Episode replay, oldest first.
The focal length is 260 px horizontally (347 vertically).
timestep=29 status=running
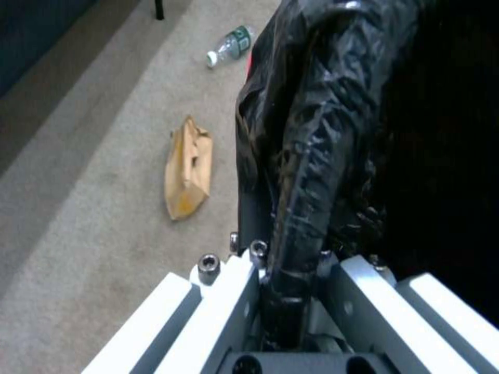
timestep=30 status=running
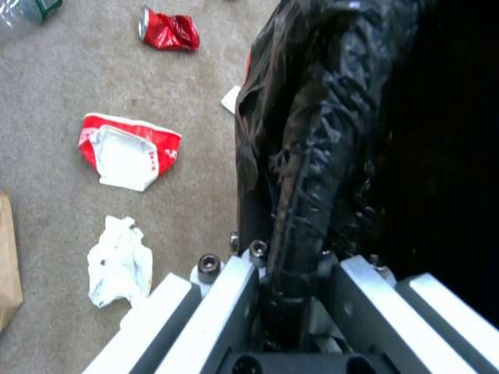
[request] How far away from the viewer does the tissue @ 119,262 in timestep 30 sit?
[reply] 37.0 centimetres
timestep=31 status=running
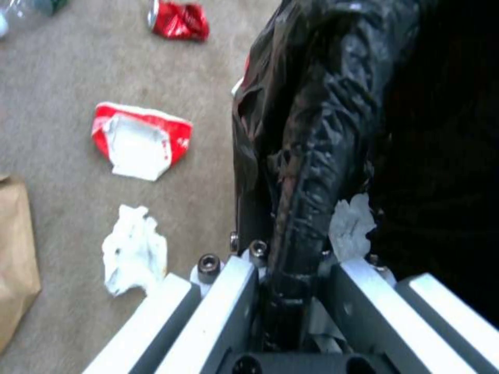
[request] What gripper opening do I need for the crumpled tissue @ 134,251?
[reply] 9.0 centimetres
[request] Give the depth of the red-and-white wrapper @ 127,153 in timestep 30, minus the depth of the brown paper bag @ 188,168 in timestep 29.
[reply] -11.6 centimetres
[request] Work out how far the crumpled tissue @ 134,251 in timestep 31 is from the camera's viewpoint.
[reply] 37.0 centimetres
